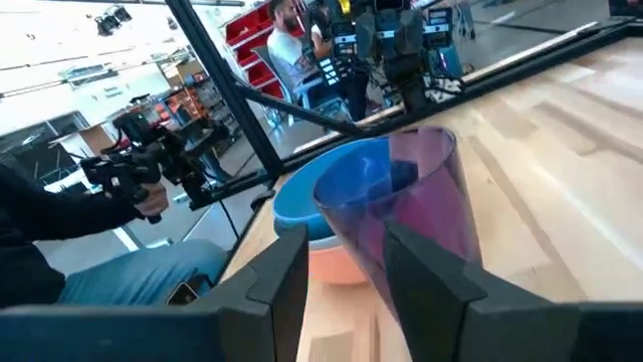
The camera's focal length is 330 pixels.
How far ahead of the fingertips is the orange bowl seen at x=334, y=267, measured along the gripper's pointing direction? No need to be exact. Say it as you would aloud.
=> Seventeen centimetres.
How should the TCP move vertically in its camera image, up or down, to point straight at the orange bowl seen at x=334, y=267?
=> Down.
